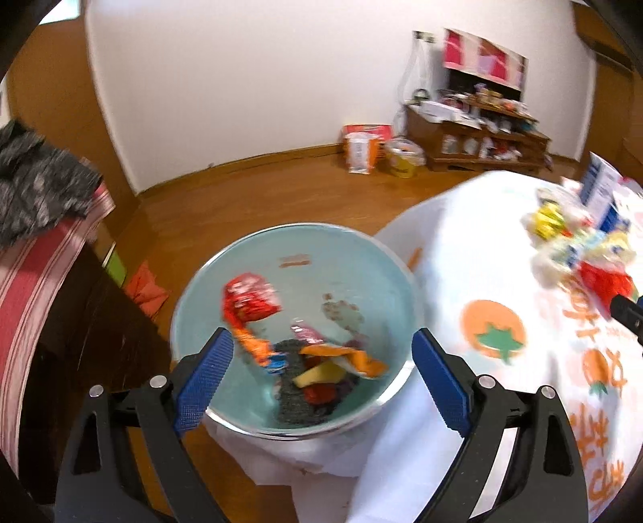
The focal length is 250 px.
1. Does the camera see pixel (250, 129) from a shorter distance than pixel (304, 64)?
no
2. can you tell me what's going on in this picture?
two gripper fingers with blue pads are positioned over a pale green bin with colorful wrappers in it, in a room with a wooden floor and a table covered by a white printed cloth.
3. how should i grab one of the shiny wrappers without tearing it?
pinch it gently by a loose edge and lift it slowly.
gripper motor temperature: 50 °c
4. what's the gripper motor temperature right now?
50 °c
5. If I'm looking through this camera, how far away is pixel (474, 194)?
29 cm
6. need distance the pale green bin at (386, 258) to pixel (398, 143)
156 cm
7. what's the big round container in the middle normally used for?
holding trash or other items
